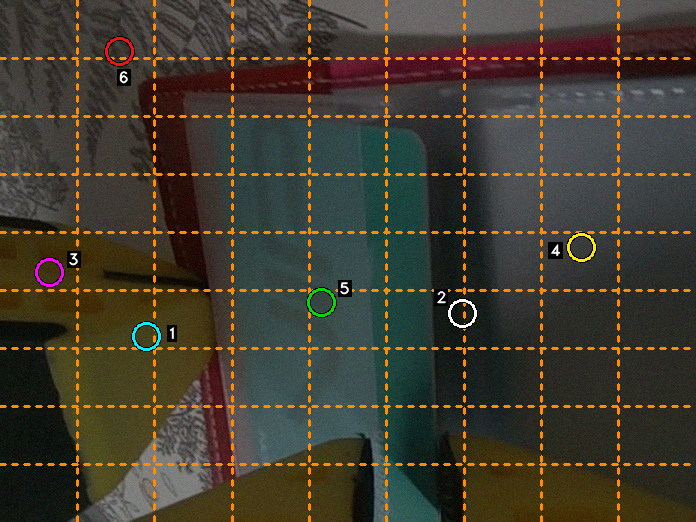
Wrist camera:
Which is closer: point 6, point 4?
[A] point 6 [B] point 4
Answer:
B
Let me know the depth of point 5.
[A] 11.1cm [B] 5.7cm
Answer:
A
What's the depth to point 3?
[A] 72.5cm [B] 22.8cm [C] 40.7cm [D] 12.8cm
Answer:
D
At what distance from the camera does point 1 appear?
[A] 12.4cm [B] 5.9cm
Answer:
A
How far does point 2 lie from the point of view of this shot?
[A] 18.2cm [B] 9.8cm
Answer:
B
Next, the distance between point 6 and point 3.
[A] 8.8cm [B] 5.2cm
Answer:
B
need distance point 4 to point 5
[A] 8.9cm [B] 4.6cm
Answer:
B
